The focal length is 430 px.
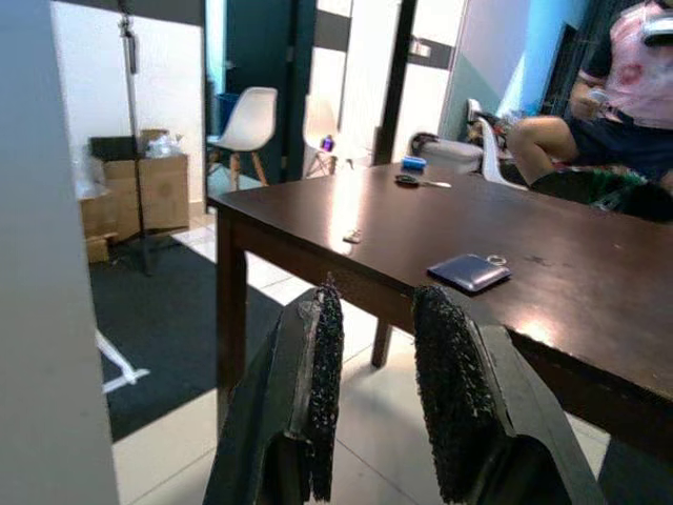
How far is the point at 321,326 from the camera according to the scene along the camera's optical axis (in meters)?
0.090

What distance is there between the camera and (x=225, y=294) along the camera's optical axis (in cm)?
77.0

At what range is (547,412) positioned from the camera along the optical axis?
7.1 centimetres

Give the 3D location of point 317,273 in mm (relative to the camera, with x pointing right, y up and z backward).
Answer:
(-25, -33, -593)

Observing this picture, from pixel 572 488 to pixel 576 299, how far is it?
512 millimetres

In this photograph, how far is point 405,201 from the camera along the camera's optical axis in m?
0.845

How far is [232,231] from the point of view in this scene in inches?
27.73

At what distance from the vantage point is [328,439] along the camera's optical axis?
7.6cm

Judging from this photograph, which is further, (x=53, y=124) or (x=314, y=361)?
(x=53, y=124)

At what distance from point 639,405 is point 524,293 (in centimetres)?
16.5

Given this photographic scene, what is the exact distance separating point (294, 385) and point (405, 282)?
430mm

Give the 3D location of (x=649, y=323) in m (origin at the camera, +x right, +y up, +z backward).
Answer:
(0.345, -0.081, -0.471)

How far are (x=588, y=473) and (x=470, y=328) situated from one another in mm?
29

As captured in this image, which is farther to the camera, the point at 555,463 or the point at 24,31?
the point at 24,31

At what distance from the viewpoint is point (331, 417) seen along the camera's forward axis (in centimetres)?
7.9

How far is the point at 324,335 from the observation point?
0.089 metres

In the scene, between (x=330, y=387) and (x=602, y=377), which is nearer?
(x=330, y=387)

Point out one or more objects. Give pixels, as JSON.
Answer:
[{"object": "seated person", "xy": [605, 127]}]
